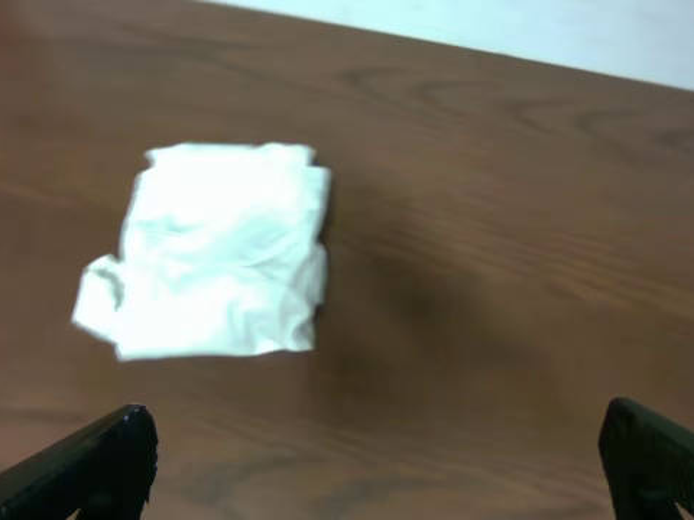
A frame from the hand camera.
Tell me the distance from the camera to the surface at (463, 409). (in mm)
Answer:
384 mm
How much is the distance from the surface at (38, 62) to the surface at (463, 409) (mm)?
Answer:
609 mm
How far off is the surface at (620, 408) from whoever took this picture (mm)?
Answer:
94 mm
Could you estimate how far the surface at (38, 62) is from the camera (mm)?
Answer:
565 mm
